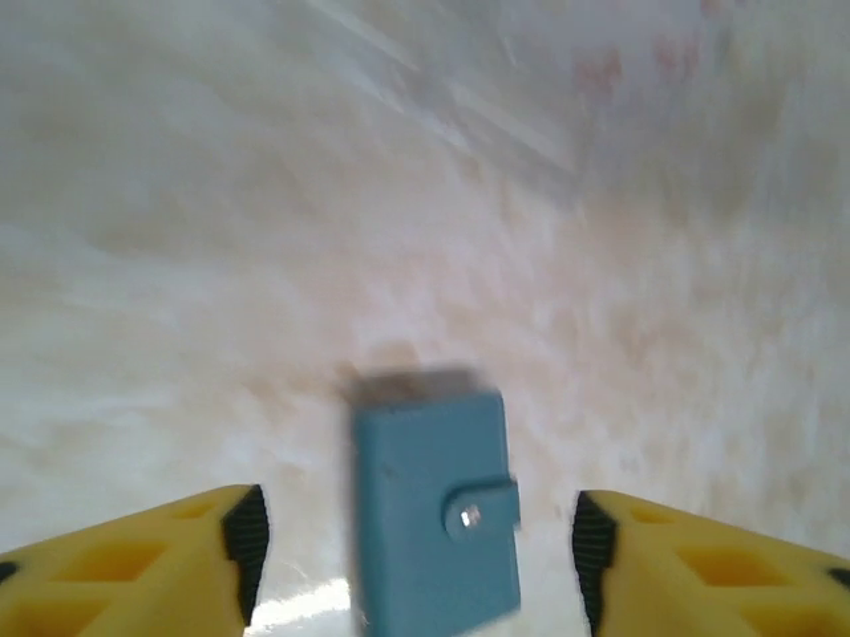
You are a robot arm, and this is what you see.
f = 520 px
What distance is the teal-blue card holder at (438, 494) from the robot's fingertips?
1. 6.2 cm 2. 13.6 cm
-> 2. 13.6 cm
